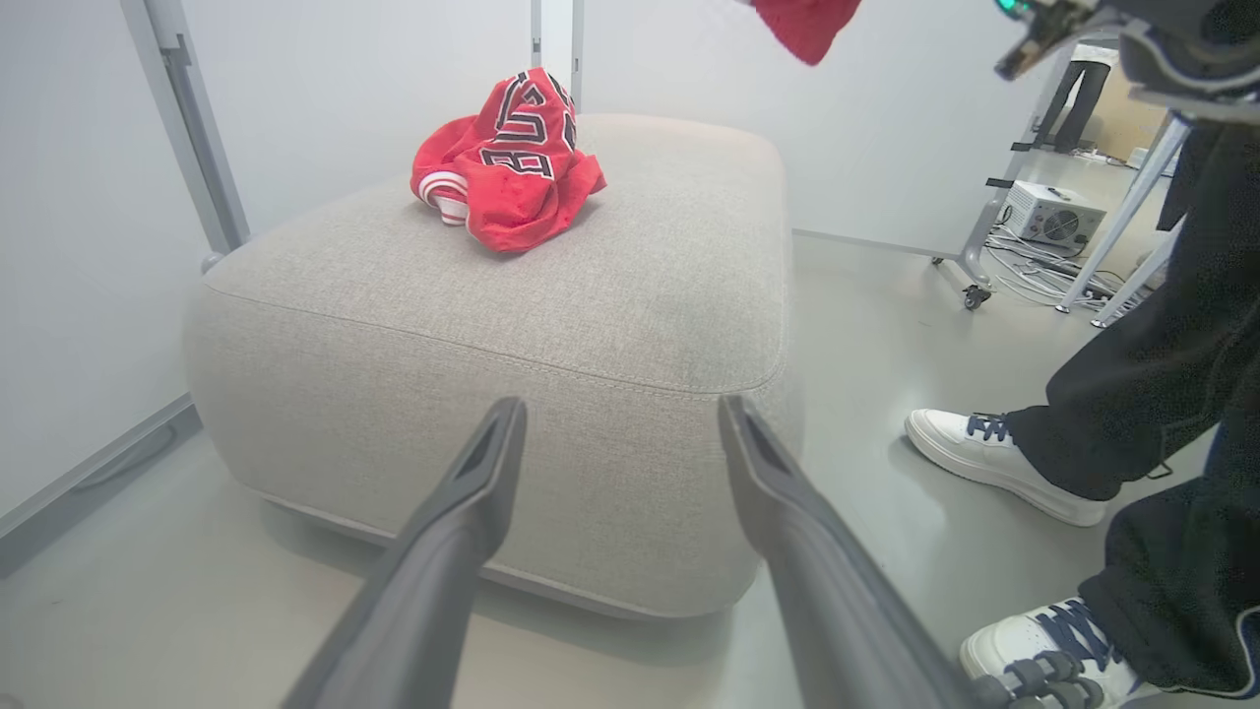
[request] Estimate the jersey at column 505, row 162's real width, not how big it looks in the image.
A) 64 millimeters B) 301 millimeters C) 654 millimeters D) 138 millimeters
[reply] D
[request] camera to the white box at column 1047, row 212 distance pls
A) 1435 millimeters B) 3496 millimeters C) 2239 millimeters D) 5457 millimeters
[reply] A
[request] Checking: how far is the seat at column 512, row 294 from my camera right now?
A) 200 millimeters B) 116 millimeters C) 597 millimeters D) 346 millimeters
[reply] D
